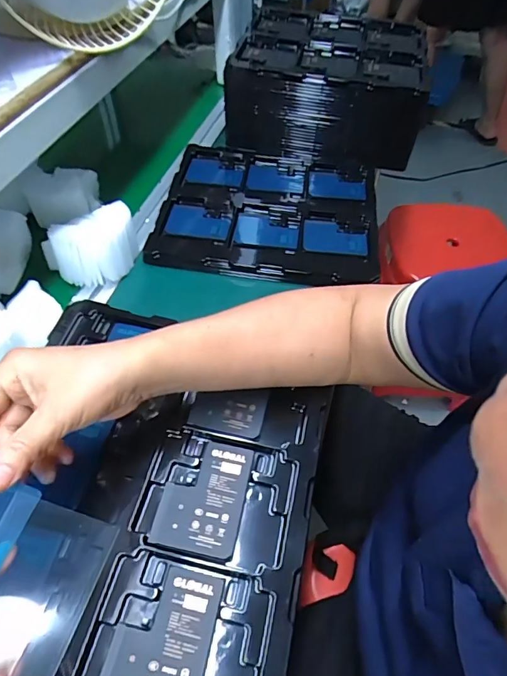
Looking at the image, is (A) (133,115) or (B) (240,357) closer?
(B) (240,357)

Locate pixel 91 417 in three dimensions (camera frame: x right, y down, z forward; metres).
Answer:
(-0.108, 0.053, 0.284)

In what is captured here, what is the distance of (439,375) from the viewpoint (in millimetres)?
313

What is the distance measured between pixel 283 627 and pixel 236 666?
0.137ft

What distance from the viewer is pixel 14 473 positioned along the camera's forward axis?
0.840 ft

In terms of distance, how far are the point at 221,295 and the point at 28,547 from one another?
0.377 m

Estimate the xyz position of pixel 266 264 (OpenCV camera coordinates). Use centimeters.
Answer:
(1.7, -9.7, 56.0)

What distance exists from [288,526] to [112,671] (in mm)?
152

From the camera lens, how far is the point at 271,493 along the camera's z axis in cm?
35.8

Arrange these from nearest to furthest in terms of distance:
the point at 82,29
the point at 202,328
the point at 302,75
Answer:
the point at 202,328
the point at 82,29
the point at 302,75

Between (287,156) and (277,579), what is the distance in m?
0.626

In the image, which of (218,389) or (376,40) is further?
(376,40)

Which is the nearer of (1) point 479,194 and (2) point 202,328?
(2) point 202,328

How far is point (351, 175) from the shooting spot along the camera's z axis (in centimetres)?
68.3

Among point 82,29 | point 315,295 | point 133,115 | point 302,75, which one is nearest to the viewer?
point 315,295

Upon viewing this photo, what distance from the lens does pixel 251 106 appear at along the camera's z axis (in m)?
0.690

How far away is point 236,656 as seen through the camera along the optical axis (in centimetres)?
29.6

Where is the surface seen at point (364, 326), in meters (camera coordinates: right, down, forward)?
(0.097, -0.010, 0.372)

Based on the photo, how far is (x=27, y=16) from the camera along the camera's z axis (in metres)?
0.422

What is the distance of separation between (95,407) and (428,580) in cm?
24.5

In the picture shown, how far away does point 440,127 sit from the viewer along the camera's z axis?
6.011 ft

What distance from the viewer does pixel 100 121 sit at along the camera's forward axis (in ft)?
3.385

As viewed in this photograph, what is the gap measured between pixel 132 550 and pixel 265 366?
17.4 centimetres
